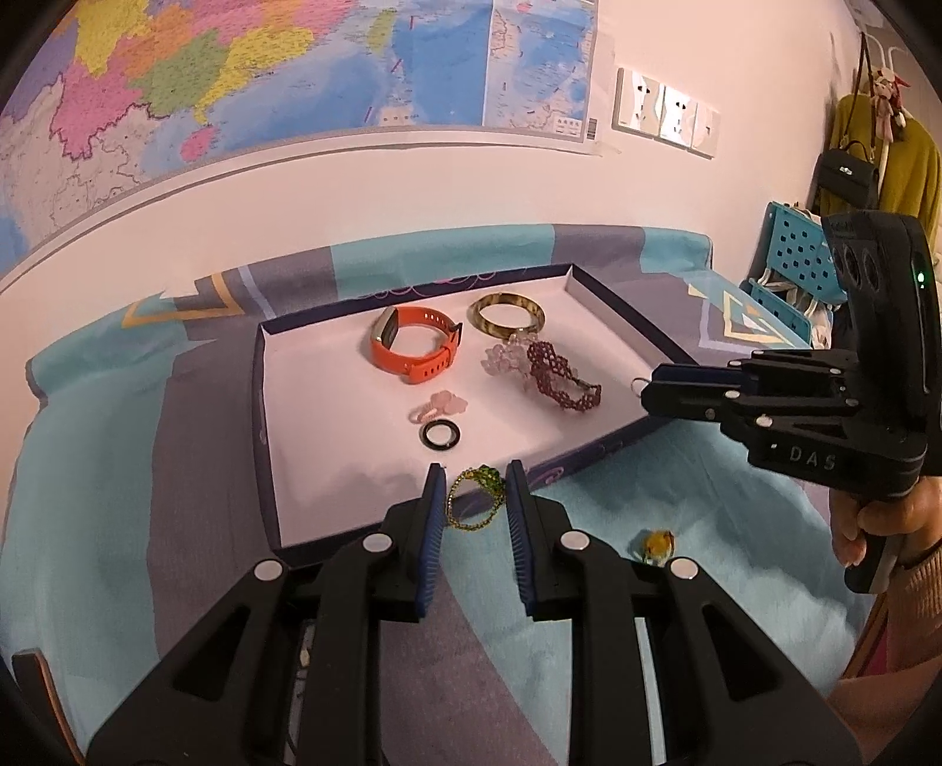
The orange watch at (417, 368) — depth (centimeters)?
~23.5 cm
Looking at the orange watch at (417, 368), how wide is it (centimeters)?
~6.3 cm
